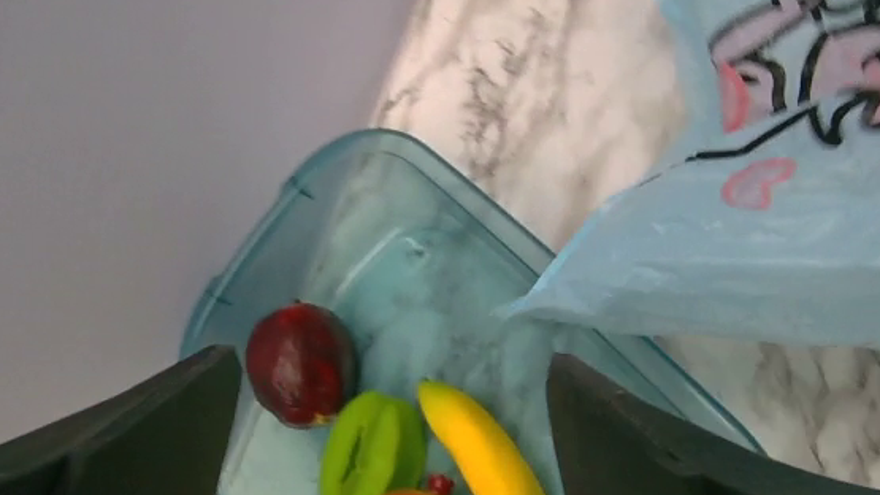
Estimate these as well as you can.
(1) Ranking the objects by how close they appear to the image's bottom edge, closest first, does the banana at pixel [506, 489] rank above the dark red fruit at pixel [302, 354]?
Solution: yes
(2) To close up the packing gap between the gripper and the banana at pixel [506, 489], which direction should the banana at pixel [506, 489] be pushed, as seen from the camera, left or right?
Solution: left
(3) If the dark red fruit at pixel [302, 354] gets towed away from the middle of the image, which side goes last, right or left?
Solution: right
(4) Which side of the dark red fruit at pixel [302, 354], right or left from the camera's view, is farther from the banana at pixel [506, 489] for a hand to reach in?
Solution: left
